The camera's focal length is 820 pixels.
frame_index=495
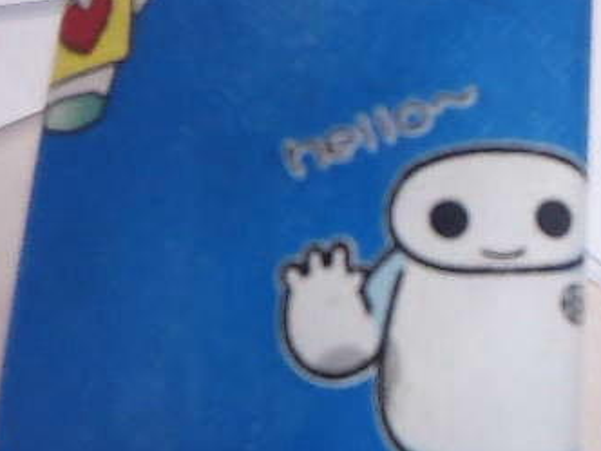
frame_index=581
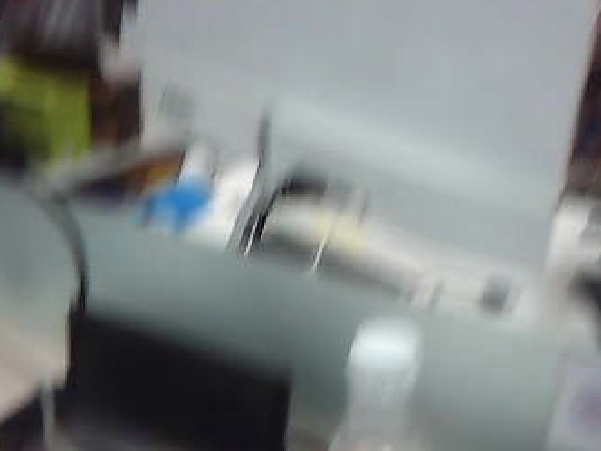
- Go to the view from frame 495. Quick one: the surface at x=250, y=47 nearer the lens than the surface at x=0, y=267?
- yes
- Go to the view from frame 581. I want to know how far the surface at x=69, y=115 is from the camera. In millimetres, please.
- 1043 millimetres, roughly.
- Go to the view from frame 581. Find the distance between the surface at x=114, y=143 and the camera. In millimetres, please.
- It's 1120 millimetres away.
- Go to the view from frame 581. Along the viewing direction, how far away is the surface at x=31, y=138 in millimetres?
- Close to 1032 millimetres.
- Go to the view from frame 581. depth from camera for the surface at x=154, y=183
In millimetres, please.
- Estimated at 1123 millimetres.
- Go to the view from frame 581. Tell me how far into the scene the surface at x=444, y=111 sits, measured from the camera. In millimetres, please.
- Looks like 700 millimetres.
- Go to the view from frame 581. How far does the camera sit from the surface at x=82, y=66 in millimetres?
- Its depth is about 1061 millimetres.
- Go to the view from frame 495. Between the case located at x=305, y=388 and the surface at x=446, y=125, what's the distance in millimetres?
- About 30 millimetres.
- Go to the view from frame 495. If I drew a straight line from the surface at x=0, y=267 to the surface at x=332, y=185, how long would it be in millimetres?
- It's about 179 millimetres.
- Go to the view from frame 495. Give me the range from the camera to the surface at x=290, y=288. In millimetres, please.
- Roughly 82 millimetres.
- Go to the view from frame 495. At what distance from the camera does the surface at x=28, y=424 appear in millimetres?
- Maybe 81 millimetres.
